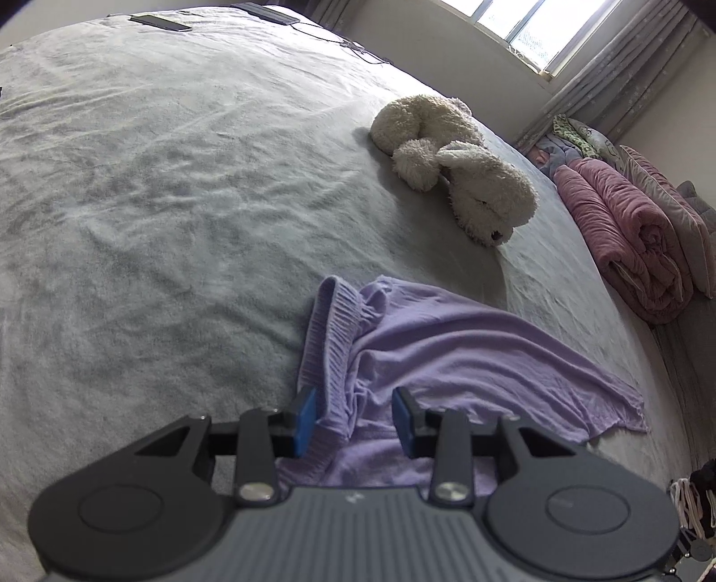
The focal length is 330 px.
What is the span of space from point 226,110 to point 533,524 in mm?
433

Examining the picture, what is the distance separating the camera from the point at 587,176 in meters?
1.006

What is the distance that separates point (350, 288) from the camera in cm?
22.8

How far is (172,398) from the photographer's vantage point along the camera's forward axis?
0.149 metres

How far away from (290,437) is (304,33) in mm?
1259

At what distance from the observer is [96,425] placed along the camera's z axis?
0.396 feet

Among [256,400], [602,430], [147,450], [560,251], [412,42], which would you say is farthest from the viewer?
[412,42]

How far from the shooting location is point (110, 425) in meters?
0.125

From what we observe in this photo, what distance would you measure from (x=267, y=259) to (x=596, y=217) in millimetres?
1123

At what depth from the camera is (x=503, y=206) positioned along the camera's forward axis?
0.382m

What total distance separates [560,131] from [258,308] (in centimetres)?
226.9

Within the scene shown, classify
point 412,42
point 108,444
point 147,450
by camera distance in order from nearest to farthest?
point 147,450, point 108,444, point 412,42

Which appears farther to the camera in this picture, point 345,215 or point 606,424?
point 606,424

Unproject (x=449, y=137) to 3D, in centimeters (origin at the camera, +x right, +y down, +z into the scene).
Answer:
(13.7, -25.3, 41.6)

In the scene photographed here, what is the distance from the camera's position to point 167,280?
18.1 centimetres

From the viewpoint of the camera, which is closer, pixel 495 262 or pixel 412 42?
pixel 495 262

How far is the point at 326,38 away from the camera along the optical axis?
2.986 ft

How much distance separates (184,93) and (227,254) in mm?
278

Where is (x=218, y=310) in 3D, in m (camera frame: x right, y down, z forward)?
(-0.080, -0.003, 0.188)

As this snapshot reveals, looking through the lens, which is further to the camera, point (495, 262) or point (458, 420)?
point (495, 262)

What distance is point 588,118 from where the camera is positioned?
5.220 feet

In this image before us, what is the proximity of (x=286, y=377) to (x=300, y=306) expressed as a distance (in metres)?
0.052

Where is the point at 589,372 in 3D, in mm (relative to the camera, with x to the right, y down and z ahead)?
(331, 80, 381)
